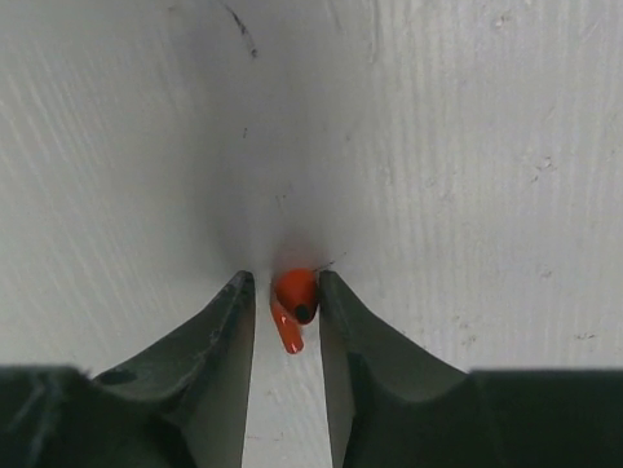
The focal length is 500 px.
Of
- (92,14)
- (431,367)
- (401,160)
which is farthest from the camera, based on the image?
(401,160)

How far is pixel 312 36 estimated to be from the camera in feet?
0.382

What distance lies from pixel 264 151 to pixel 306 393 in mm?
90

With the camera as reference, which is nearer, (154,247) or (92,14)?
(92,14)

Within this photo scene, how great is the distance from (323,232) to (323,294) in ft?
0.072

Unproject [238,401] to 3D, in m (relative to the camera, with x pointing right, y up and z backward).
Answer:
(-0.015, -0.034, -0.104)

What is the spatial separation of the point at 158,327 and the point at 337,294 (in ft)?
0.226

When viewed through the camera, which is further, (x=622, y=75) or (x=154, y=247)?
(x=154, y=247)

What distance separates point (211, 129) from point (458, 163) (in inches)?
2.57

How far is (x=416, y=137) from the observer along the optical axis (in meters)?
0.130

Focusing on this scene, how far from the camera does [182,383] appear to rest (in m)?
0.069

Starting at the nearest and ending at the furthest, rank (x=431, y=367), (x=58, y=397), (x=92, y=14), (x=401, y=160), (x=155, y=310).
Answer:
(x=58, y=397) < (x=431, y=367) < (x=92, y=14) < (x=401, y=160) < (x=155, y=310)

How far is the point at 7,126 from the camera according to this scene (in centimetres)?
12.4

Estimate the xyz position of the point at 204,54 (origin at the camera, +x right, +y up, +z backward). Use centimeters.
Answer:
(-2.5, 4.3, -11.8)

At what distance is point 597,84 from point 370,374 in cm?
9.8

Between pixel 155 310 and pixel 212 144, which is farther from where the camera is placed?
pixel 155 310

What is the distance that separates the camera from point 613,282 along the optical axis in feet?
0.511

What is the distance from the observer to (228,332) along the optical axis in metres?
0.096

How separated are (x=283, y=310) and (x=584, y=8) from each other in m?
0.110

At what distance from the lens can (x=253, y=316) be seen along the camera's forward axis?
136mm

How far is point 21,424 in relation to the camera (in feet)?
0.103

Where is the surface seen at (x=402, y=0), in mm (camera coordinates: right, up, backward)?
(21, 53, -113)

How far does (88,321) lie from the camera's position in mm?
157
